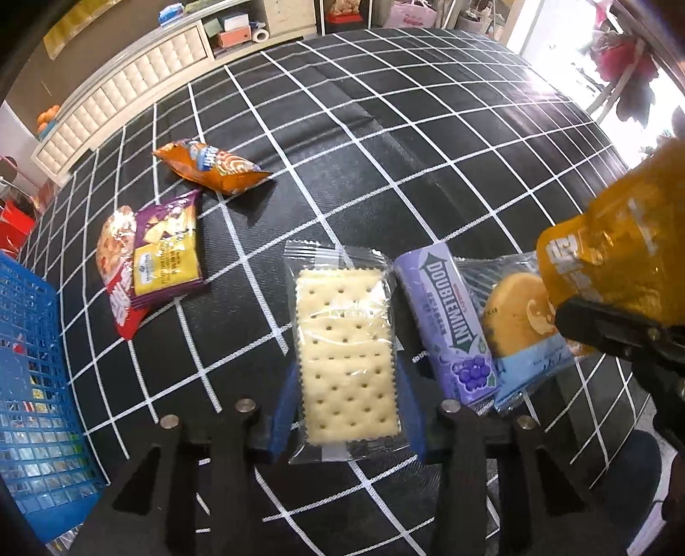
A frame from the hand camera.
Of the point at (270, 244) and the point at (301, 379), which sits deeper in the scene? The point at (270, 244) is further away.
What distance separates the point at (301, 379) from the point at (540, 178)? 0.23 metres
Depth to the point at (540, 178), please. The depth is 0.16 metres.
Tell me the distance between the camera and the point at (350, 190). 0.16 metres from the camera.
